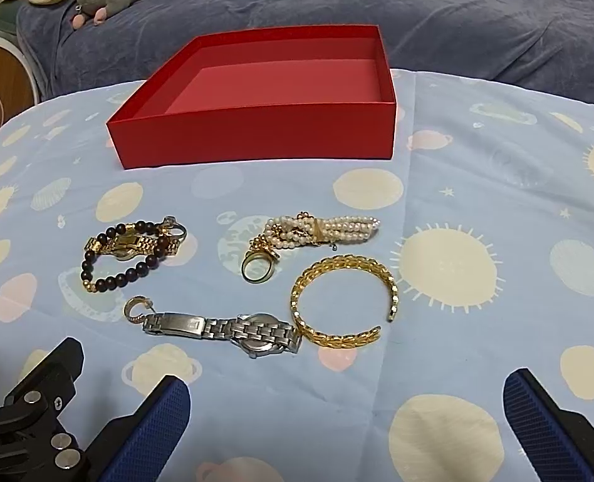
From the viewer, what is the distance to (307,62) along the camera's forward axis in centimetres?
45.5

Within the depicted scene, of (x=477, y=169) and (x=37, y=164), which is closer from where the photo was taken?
(x=477, y=169)

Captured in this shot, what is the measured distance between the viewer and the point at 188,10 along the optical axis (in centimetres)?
85.7

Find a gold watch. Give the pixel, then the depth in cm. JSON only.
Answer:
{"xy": [131, 247], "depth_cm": 24.8}

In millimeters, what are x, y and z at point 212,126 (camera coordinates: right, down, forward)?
(-67, -89, 287)

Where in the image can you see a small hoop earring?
(135, 310)

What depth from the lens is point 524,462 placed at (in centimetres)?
12.9

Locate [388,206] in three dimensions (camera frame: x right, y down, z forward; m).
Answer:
(0.062, -0.023, 0.255)

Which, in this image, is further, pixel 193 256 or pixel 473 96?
pixel 473 96

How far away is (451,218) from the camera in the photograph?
0.793 feet

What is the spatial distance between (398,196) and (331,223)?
5.9cm

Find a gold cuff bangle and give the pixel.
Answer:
(343, 300)

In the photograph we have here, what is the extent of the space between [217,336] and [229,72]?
375 mm

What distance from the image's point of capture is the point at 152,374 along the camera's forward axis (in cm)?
18.5

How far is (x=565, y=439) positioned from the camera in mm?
62

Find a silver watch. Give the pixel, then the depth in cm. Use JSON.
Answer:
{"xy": [224, 328], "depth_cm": 19.8}

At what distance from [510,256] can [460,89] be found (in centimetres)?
24.1

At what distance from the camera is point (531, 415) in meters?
0.081

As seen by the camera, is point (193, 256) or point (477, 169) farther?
point (477, 169)

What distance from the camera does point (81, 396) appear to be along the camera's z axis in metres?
0.177

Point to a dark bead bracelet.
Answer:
[118,282]

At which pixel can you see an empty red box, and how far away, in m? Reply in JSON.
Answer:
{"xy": [255, 138], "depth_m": 0.292}

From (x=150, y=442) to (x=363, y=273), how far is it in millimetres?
158
